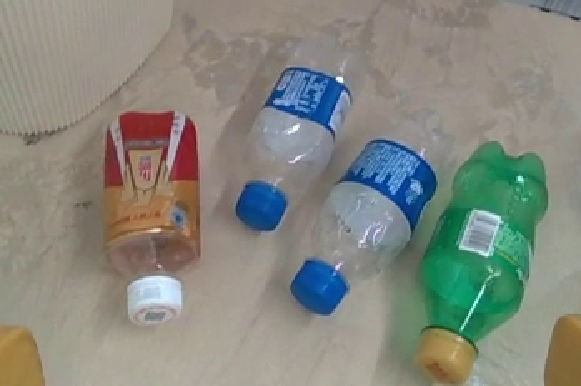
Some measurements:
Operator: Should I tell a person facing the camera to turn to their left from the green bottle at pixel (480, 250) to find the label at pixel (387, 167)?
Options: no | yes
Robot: no
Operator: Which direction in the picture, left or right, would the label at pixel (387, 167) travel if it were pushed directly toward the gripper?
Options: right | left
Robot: left
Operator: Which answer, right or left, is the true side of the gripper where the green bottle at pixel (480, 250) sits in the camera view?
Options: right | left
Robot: right
